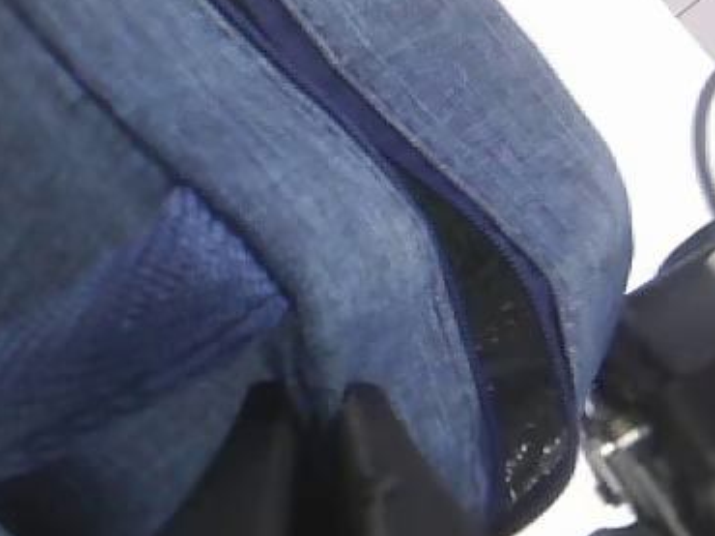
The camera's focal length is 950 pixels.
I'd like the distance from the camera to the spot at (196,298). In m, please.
0.103
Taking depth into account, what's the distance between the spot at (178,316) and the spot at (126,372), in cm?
0.8
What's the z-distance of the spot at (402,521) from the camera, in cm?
8.7
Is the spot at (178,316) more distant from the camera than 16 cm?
No
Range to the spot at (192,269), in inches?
4.1
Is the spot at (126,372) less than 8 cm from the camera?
No
